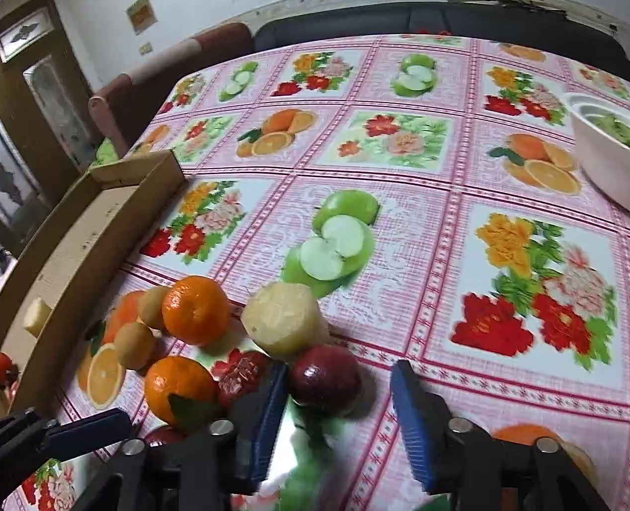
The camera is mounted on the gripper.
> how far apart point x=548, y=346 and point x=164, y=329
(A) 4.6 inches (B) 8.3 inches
B
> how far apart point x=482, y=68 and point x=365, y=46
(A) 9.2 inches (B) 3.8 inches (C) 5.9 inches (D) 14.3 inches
C
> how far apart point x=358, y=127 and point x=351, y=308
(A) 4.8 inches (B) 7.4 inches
B
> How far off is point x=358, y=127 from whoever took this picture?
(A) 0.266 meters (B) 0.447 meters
A
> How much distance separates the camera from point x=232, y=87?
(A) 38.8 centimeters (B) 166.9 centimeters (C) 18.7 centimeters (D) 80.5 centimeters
A
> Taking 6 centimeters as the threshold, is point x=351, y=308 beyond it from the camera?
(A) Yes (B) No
A
